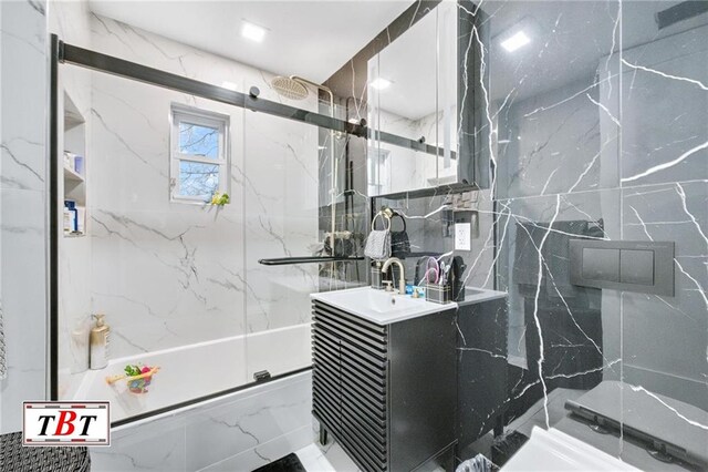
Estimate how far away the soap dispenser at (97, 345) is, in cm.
180.0
